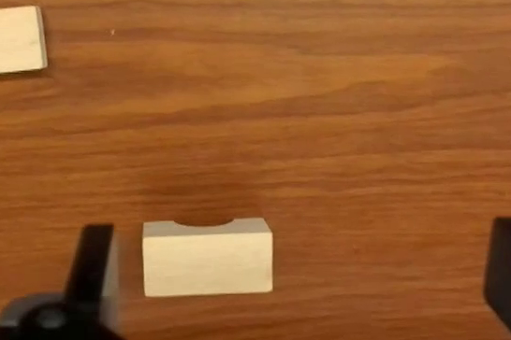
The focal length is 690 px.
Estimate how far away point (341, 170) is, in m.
0.348
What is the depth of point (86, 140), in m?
0.343
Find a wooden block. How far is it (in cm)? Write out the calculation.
Position in the image: (203, 261)
Opposite edges: (143, 259), (271, 254)
Size in pixels = sqrt((271 - 143)^2 + (259 - 254)^2) = 128 px
Physical size ≈ 6.0 cm
Distance = focal length * physical size / size in pixels = 690 * 6.0 / 128 = 32.3 cm
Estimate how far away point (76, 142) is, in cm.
34.3
